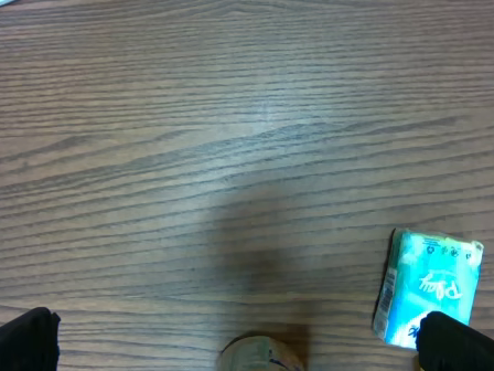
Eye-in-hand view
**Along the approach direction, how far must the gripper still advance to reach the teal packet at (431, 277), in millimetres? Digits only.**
111

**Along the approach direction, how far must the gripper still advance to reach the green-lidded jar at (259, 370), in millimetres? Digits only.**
67

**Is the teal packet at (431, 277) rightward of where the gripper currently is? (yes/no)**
yes

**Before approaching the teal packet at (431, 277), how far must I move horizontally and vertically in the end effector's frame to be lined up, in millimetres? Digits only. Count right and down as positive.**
[114, 67]

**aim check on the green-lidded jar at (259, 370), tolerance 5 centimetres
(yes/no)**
no

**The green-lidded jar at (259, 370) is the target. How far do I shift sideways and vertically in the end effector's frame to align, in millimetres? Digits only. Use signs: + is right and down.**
[6, 97]

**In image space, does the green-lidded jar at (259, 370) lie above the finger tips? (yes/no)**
no

